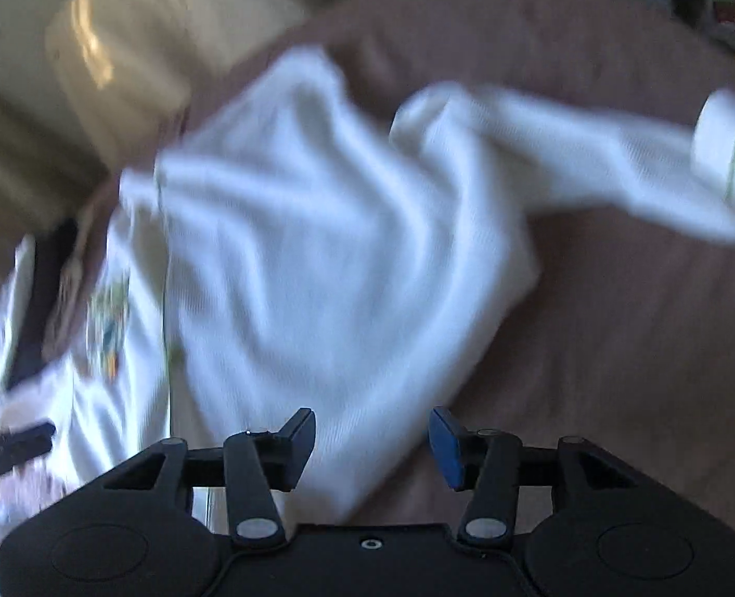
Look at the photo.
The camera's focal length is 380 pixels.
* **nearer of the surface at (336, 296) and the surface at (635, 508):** the surface at (635, 508)
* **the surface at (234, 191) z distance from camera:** 370 mm
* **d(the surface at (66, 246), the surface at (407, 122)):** 733 mm
